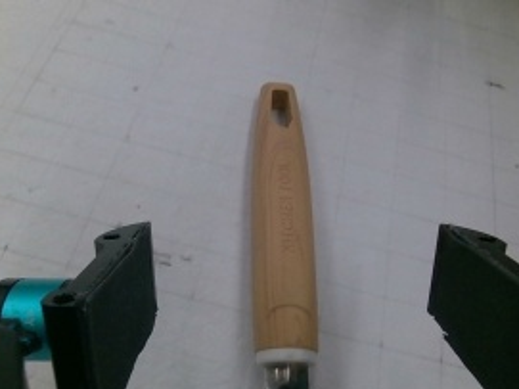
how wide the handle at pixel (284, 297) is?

Looks like 2.1 centimeters.

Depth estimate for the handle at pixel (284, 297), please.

Maybe 13.5 centimeters.

